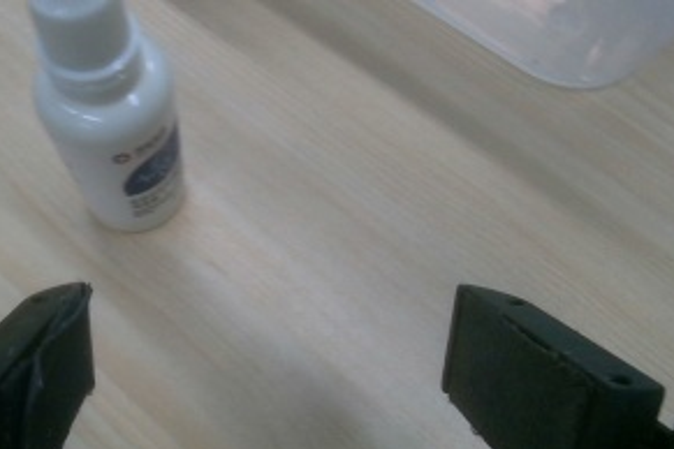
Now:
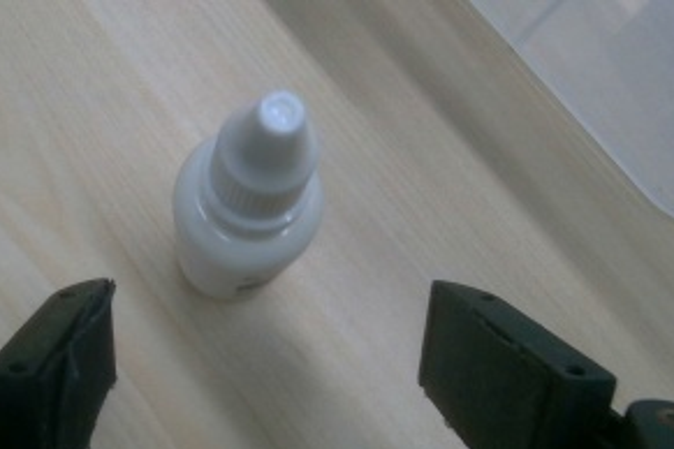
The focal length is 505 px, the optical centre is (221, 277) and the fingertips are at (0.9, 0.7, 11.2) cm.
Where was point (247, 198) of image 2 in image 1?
[65, 38]
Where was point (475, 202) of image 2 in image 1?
[364, 105]
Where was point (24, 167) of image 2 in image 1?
out of view
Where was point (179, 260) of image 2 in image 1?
[88, 205]
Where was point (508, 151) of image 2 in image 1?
[385, 56]
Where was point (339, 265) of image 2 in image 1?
[243, 183]
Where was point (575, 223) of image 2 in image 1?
[467, 104]
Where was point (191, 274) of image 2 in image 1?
[98, 211]
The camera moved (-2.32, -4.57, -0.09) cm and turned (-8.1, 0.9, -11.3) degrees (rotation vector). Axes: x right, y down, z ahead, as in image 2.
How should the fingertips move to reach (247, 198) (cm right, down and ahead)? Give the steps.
Match in image 1: (65, 38)
Lens distortion: small
Without the rotation = (65, 38) rotated by (8.1, -0.9, 11.3) degrees = (104, -88)
Shift in y = -88 - 198 = -286 px
Pixels from centre = -88 - 277 = -365 px
Depth = (focal length · move down - pixels from centre · move ahead) / shift = (505 · (-4.57) - (-365) · (-0.09)) / (-286) = (-2307.85 - 32.85) / (-286) = -2340.7 / (-286) = 8.2 cm
Right of the camera = (x - centre x) · depth / focal length = (247 - 221) · 8.2 / 505 = 0.4 cm
Down from the camera = (y - centre y) · depth / focal length = (198 - 277) · 8.2 / 505 = -1.3 cm
From the fingertips = (right, down, depth) - fingertips = (0.4, -1.3, 8.2) - (0.9, 0.7, 11.2) = (-0.5, -2.0, -3.0) cm
Between the fingers? no
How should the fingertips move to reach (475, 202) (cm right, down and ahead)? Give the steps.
Match in image 1: (364, 105)
Lens distortion: small
Without the rotation = (364, 105) rotated by (8.1, -0.9, 11.3) degrees = (403, 56)
Shift in y = 56 - 202 = -146 px
Pixels from centre = 56 - 277 = -221 px
Depth = (focal length · move down - pixels from centre · move ahead) / shift = (505 · (-4.57) - (-221) · (-0.09)) / (-146) = (-2307.85 - 19.89) / (-146) = -2327.74 / (-146) = 15.9 cm
Right of the camera = (x - centre x) · depth / focal length = (475 - 221) · 15.9 / 505 = 8.0 cm
Down from the camera = (y - centre y) · depth / focal length = (202 - 277) · 15.9 / 505 = -2.4 cm
From the fingertips = (right, down, depth) - fingertips = (8.0, -2.4, 15.9) - (0.9, 0.7, 11.2) = (7.1, -3.1, 4.7) cm
Between the fingers? no
